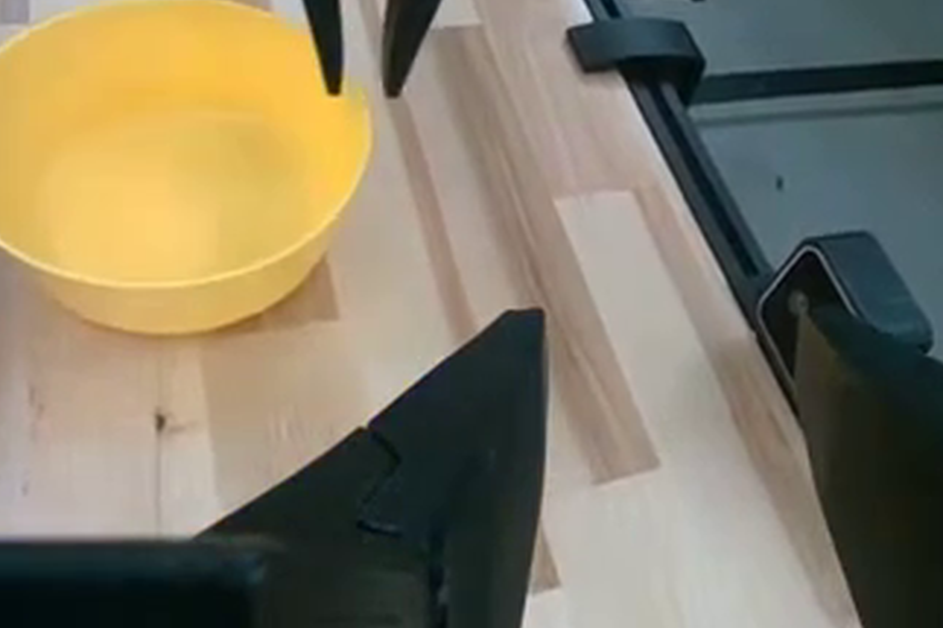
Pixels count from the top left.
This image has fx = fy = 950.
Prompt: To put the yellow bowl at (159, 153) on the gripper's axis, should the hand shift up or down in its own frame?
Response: down

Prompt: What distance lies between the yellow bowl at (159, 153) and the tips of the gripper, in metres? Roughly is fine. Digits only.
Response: 0.28

